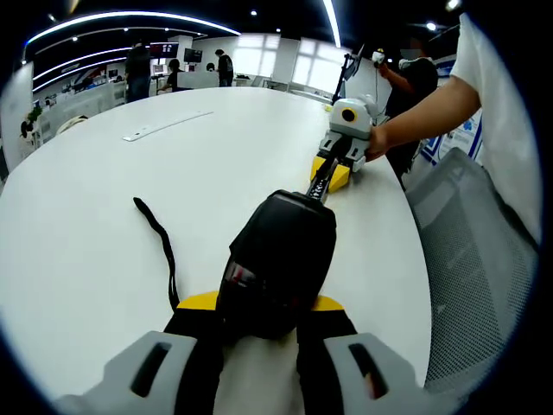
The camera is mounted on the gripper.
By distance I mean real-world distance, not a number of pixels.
1. Measure point (182, 150) to point (321, 306), straight line.
30.0 cm.
2. Could you check if point (376, 271) is closer to the camera than 30 cm? Write 1 for yes and 0 for no.
1
3. If I'm looking through this camera, how far away is point (321, 306)?
9.0 cm.
4. Estimate depth: point (162, 267).
12.7 cm.
